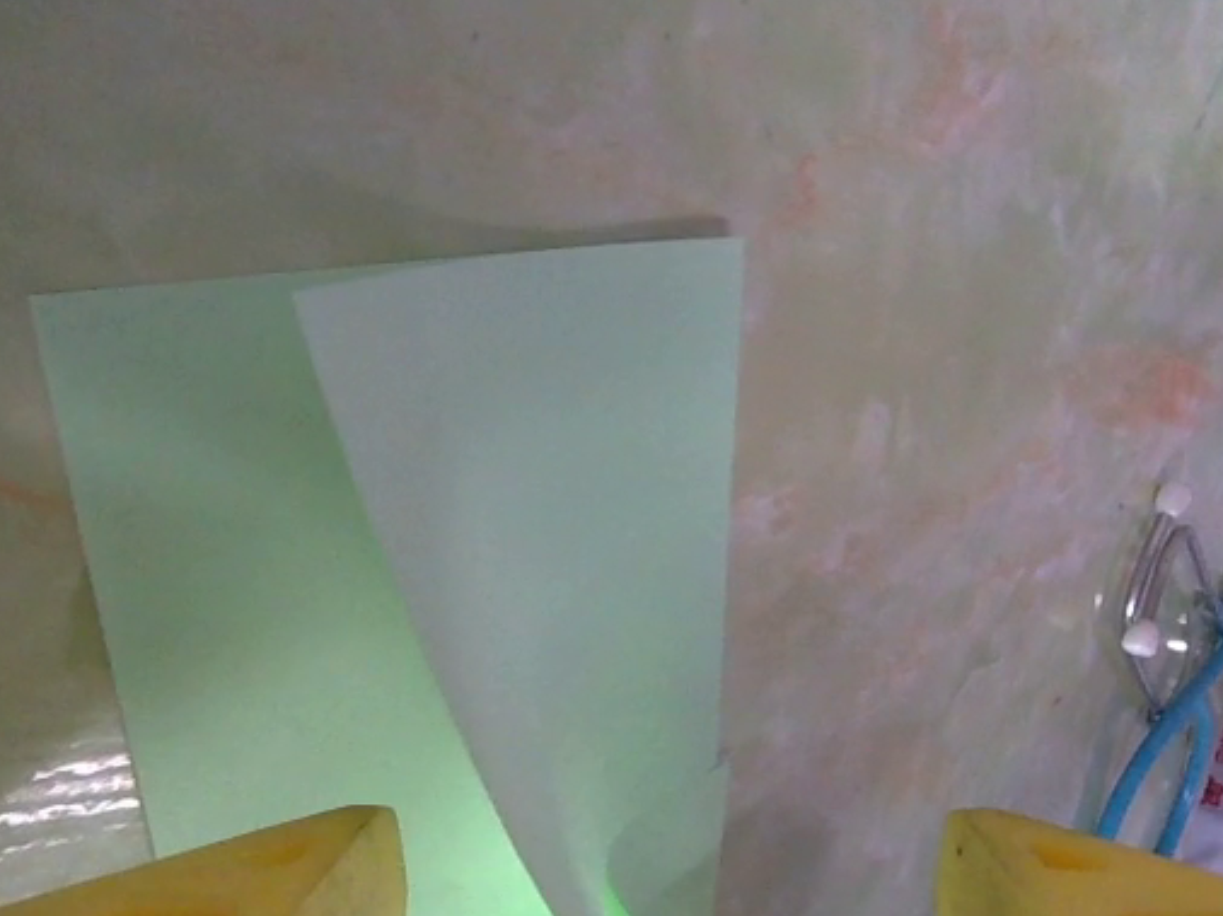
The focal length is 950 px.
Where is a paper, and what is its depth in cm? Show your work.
Pixel: (279, 692)
Endpoints: (132, 758), (416, 652)
Apparent span = √((416 − 132)² + (758 − 652)²) = 303 px
Actual span ≈ 3.5 cm
Depth = focal length × actual span ÷ apparent span = 950 × 3.5 ÷ 303 = 11.0 cm
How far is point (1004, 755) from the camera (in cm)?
30.9
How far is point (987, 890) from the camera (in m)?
0.081
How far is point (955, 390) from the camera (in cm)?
22.2
